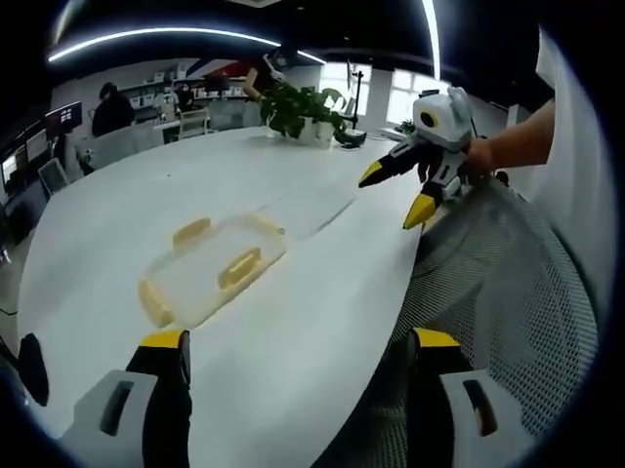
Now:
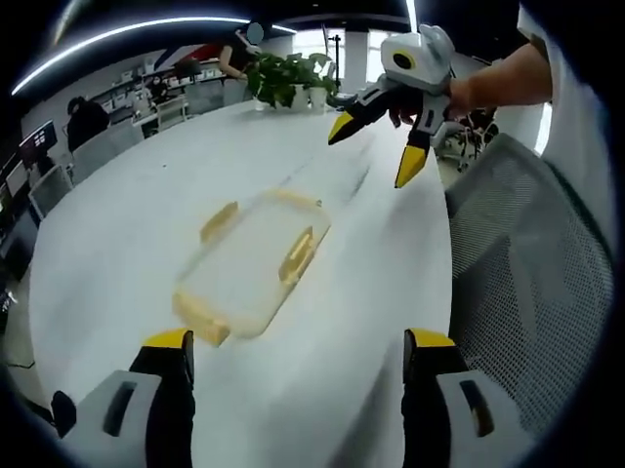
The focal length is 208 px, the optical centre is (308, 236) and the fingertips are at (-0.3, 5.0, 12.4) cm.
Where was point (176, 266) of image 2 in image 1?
[147, 261]
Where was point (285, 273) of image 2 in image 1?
[225, 283]
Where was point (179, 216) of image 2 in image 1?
[165, 222]
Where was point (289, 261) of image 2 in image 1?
[228, 273]
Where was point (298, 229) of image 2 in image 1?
[244, 248]
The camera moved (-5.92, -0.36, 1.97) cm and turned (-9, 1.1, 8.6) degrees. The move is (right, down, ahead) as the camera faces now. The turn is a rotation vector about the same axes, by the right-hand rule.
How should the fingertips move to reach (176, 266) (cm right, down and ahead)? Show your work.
In image 1: (147, 261)
Lens distortion: too large to triangulate
Depth by eye ~ 19.4 cm
Right of the camera ~ -14.7 cm
Down from the camera ~ 3.4 cm
From the fingertips = (right, down, depth) - fingertips = (-14.7, 3.4, 19.4) - (-0.3, 5.0, 12.4) = (-14.4, -1.6, 7.0) cm
Between the fingers? no
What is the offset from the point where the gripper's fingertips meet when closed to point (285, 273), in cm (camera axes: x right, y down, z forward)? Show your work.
In image 1: (225, 283)
Lens distortion: too large to triangulate
Depth by eye ~ 17.0 cm
Right of the camera = (x - centre x) * depth / focal length = (285 - 308) * 17.0 / 208 = -1.9 cm
Down from the camera = (y - centre y) * depth / focal length = (273 - 236) * 17.0 / 208 = 3.0 cm
From the fingertips = (right, down, depth) - fingertips = (-1.9, 3.0, 17.0) - (-0.3, 5.0, 12.4) = (-1.6, -2.0, 4.6) cm
Between the fingers? no
